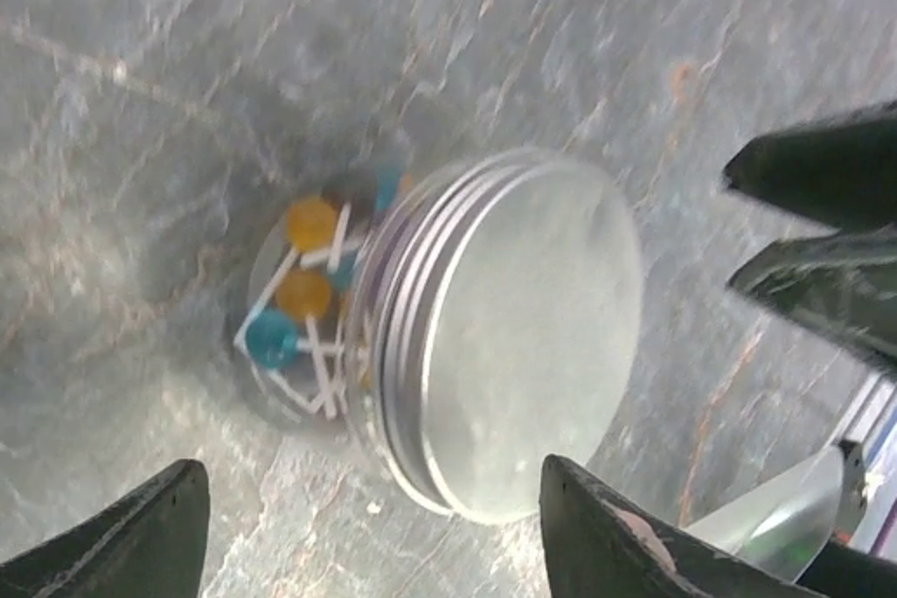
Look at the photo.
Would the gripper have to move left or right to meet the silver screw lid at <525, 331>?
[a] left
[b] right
b
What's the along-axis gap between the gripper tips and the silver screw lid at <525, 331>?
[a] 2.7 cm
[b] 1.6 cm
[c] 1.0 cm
a
